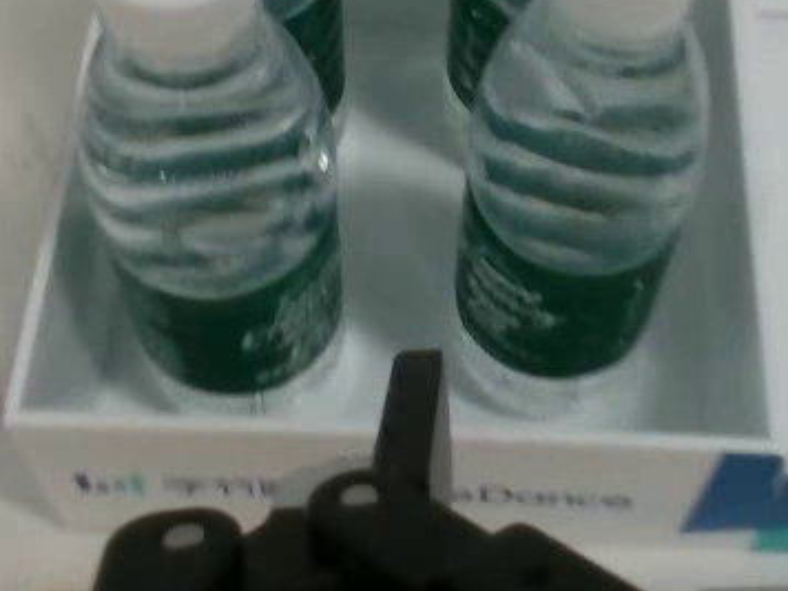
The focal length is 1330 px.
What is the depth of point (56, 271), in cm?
36.2
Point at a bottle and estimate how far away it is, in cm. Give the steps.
Position in the image: (206, 125)
Endpoints: (80, 156), (332, 143)
Size in the image = sqrt((332 - 80)**2 + (156 - 143)**2) = 252 px
Actual size ~ 5.9 cm
Depth = focal length * actual size / size in the image = 1330 * 5.9 / 252 = 31.1 cm
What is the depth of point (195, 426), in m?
0.332
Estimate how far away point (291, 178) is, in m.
0.317
